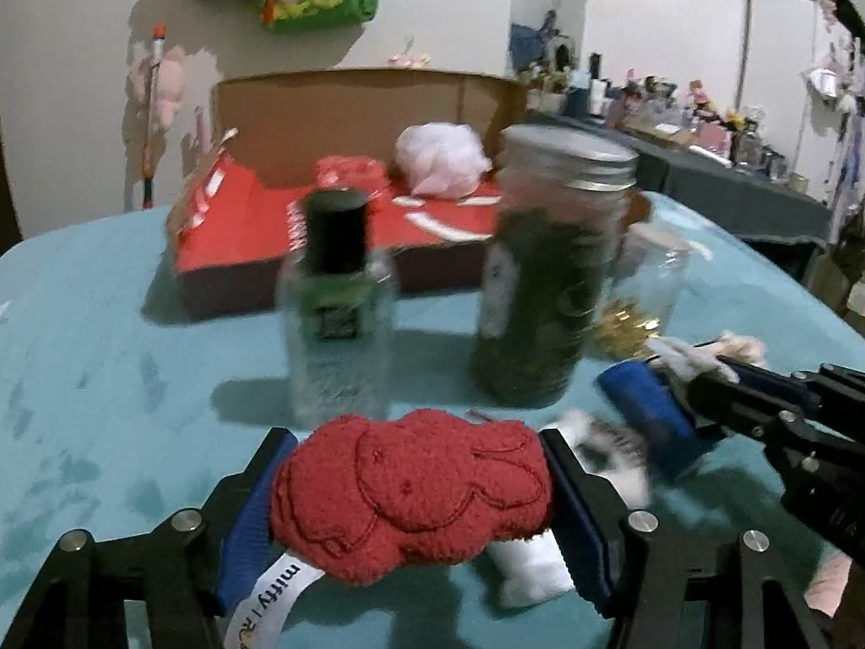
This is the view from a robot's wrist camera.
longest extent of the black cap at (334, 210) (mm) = 30
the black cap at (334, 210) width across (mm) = 20
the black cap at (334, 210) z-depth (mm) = 131
